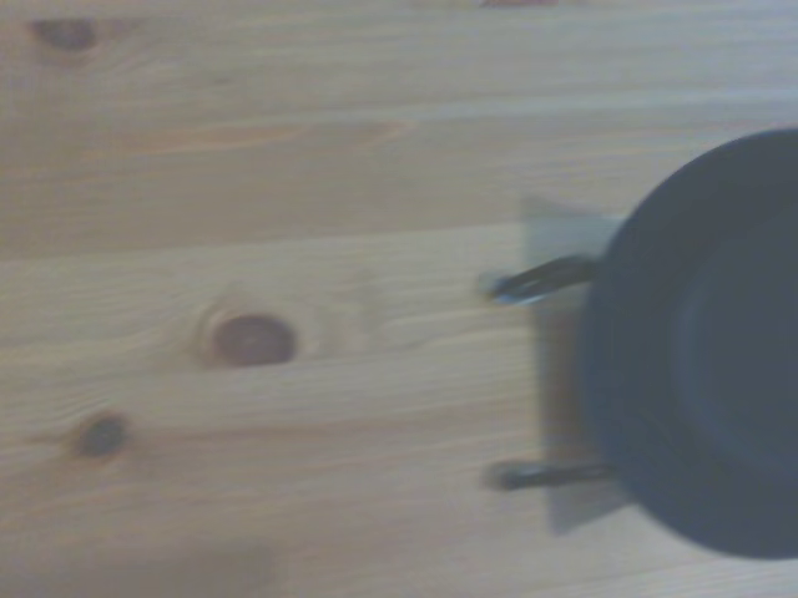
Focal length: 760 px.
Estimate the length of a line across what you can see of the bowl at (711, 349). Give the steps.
Physical span ≈ 13.2 cm
Opposite edges: (688, 163), (688, 537)
Span in the image = 537 − 163 = 374 px
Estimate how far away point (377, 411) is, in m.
0.29
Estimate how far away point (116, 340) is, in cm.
28.0
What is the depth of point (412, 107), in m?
0.32
